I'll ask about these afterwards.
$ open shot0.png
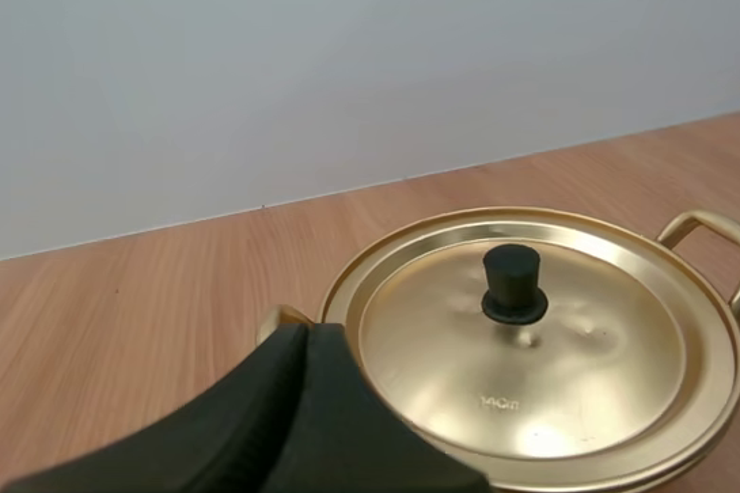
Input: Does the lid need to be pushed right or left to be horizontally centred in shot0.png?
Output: left
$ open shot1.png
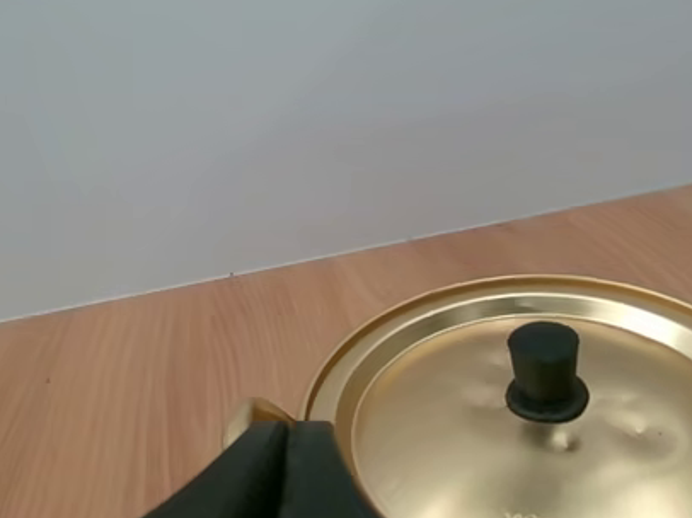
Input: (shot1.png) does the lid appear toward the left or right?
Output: right
